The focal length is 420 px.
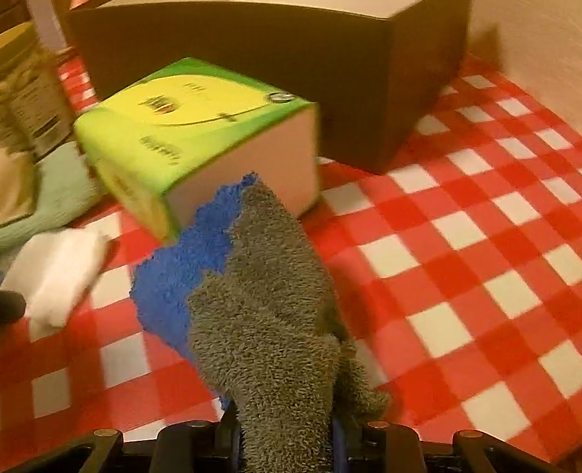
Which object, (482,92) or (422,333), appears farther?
(482,92)

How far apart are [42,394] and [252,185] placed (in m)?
0.174

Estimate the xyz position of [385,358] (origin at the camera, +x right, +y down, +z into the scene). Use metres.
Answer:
(0.048, 0.061, 0.204)

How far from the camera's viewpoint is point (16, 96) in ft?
0.960

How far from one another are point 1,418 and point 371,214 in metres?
0.269

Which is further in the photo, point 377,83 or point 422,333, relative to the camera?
point 377,83

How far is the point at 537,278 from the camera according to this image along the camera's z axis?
0.230 meters

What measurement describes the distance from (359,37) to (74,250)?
235 millimetres

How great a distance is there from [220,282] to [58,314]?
0.556ft

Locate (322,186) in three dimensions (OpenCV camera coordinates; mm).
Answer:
(22, -35, 297)

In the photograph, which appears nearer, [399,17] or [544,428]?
[544,428]

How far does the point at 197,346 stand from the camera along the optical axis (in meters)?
0.127

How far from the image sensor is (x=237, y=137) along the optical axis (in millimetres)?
202

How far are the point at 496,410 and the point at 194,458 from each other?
0.164 m

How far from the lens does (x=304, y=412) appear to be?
0.106 meters

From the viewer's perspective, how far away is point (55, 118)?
33.6cm

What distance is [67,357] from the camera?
221mm

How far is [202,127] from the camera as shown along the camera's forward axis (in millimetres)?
207

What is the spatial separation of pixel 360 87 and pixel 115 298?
7.96 inches

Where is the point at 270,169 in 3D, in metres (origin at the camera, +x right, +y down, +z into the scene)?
(-0.011, -0.036, 0.229)

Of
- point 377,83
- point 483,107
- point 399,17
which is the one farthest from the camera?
point 483,107

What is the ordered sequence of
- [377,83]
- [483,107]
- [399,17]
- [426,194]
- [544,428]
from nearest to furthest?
[544,428], [399,17], [377,83], [426,194], [483,107]

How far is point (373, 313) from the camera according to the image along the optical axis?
0.733 feet
